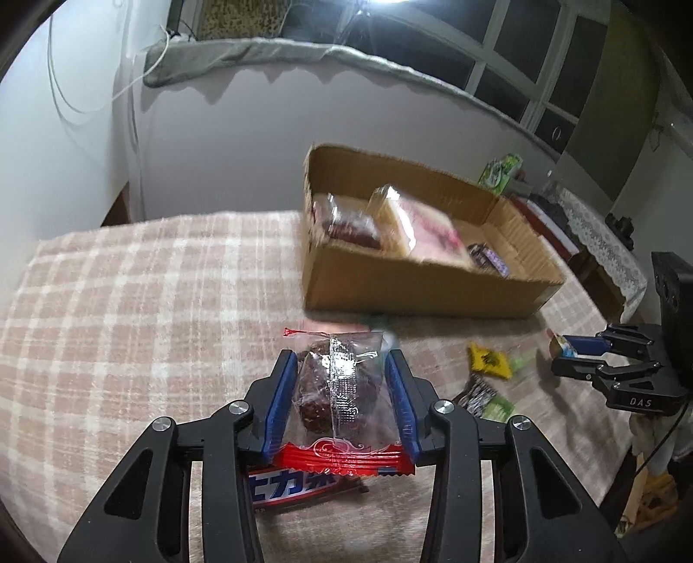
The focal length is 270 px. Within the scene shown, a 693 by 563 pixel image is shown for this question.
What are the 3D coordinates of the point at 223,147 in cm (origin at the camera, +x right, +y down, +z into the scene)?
(-27.7, -33.0, 51.9)

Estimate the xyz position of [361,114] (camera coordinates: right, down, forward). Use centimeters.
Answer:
(4.8, -43.1, 55.9)

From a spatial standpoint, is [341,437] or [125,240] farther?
[125,240]

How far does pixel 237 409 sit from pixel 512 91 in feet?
7.282

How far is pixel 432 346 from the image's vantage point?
0.634ft

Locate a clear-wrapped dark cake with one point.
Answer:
(353,227)

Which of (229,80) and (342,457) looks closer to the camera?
(342,457)

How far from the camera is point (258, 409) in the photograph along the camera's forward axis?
0.078m

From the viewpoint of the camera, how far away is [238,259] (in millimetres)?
205

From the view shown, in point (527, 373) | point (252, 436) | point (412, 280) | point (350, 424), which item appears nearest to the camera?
point (252, 436)

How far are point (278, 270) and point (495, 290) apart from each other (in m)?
0.173

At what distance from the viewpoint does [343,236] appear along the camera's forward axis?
0.627ft

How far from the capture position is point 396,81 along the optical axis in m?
0.505

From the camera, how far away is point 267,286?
19.5cm

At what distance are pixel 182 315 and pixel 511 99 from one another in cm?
222.2

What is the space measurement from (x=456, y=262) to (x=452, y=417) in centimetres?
15.5

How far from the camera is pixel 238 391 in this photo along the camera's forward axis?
0.456ft

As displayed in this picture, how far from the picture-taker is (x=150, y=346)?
5.45 inches
